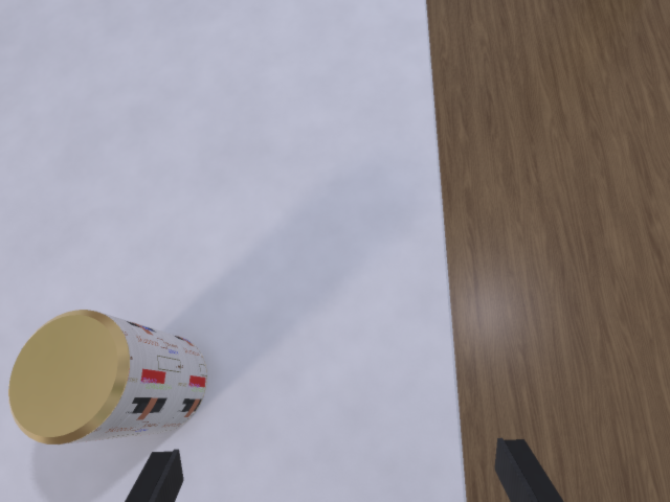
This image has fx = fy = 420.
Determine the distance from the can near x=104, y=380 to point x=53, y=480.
My estimate is 16.8 cm.
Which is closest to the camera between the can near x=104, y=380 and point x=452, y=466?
I'd say the can near x=104, y=380.
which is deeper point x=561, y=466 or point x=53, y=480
Point x=561, y=466 is the farther one.
